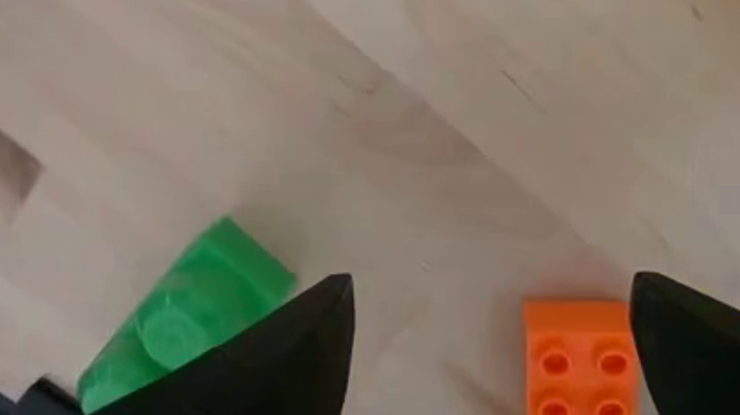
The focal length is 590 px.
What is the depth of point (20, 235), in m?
0.197
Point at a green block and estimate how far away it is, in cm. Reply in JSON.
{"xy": [188, 322], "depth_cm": 16.1}
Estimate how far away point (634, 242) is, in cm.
17.8
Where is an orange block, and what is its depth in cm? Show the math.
Pixel: (576, 399)
Endpoints: (525, 405), (637, 404)
Apparent size = sqrt((637 - 525)**2 + (405 - 404)**2) = 112 px
True size ~ 3.3 cm
Distance = focal length * true size / apparent size = 590 * 3.3 / 112 = 17.4 cm
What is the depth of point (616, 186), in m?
0.174
